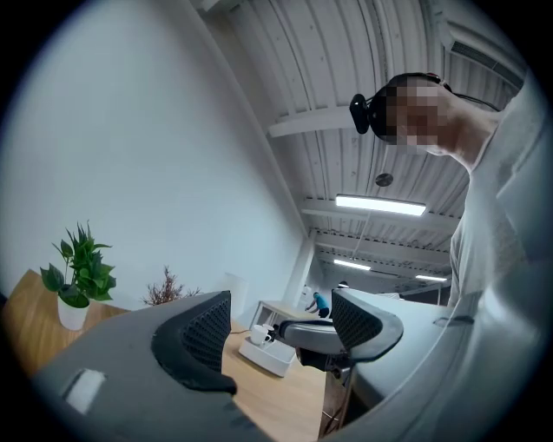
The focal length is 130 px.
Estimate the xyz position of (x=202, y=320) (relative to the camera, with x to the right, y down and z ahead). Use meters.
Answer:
(-0.046, 0.062, 0.063)

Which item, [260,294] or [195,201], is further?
[260,294]

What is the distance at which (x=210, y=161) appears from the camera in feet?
3.52

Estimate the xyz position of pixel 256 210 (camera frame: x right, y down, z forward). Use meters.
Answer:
(-0.263, -0.138, 1.709)

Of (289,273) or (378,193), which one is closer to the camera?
(378,193)

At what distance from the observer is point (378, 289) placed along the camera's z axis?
3487mm

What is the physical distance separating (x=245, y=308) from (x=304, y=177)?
240.9 cm

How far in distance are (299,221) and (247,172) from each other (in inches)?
67.45

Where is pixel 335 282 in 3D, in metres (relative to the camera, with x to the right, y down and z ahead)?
(2.085, 2.189, 4.146)

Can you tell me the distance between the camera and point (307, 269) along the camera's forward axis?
10.115 feet

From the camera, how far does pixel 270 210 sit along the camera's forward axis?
1972 mm

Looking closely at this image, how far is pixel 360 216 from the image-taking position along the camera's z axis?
2.12 metres

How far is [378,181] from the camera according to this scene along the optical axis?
118.2 centimetres

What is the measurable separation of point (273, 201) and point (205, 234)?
3.766 ft

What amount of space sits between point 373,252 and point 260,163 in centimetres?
338.1

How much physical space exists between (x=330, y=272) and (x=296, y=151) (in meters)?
4.22

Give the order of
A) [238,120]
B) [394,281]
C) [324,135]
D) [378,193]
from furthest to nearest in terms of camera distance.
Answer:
[394,281]
[378,193]
[324,135]
[238,120]

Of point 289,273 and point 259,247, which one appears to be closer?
point 259,247

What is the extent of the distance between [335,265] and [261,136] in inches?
182.12

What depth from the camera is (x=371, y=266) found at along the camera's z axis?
3.70 m

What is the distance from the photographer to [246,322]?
1796 millimetres

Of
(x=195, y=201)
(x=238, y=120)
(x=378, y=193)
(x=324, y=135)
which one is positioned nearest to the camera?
(x=195, y=201)

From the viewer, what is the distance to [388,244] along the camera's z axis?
278.0cm
